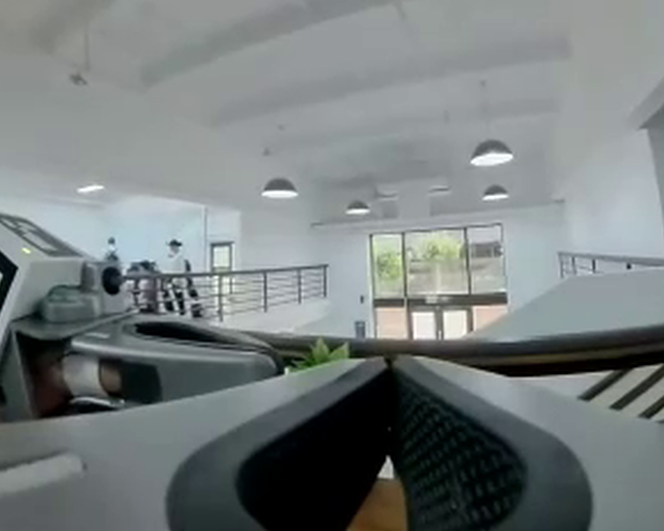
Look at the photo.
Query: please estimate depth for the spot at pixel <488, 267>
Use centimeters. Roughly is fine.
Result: Approximately 691 centimeters.
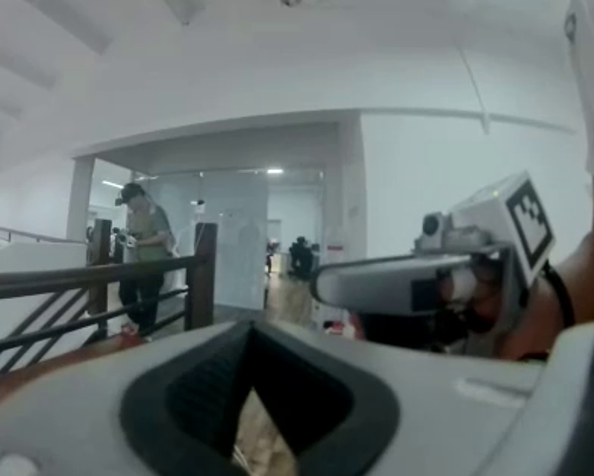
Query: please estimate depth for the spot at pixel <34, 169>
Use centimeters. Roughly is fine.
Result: Approximately 233 centimeters.
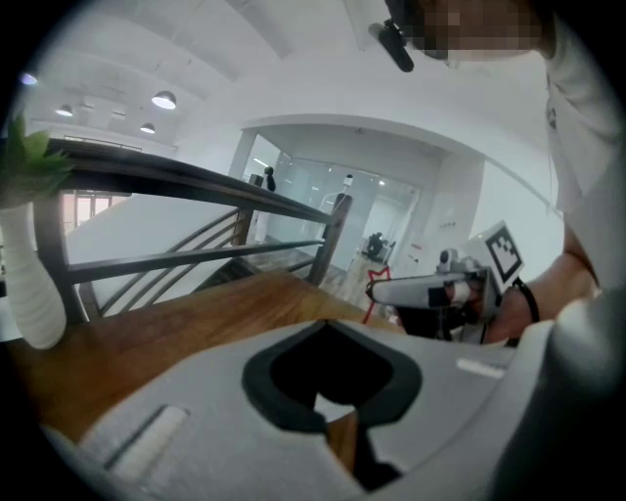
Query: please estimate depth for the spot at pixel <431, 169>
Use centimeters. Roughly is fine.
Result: Approximately 264 centimeters.
